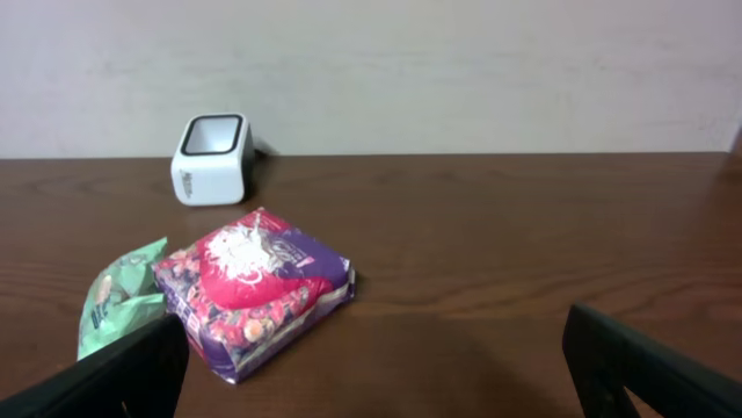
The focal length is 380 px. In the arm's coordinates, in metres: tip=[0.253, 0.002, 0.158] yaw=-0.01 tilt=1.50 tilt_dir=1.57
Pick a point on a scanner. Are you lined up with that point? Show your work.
Scanner: pixel (213, 157)
Spot straight below the gripper: below the image
Gap right in the image ≈ -0.193 m
Gap up in the image ≈ 0.356 m
Image right, in the arm's axes = (cos(yaw), sin(yaw)) = (cos(-0.01), sin(-0.01)) = (1.000, -0.010)
Image up, in the arm's axes = (-sin(yaw), cos(yaw)) = (0.010, 1.000)
Move = gap right * image right + gap up * image up = -0.193 * (1.000, -0.010) + 0.356 * (0.010, 1.000) = (-0.189, 0.358) m
Goal = tip + move = (0.253, 0.002) + (-0.189, 0.358) = (0.064, 0.360) m
Length of the move = sqrt((-0.189)^2 + 0.358^2) = 0.405 m
Lined up (within 0.02 m)? 0.405 >= 0.02, so no
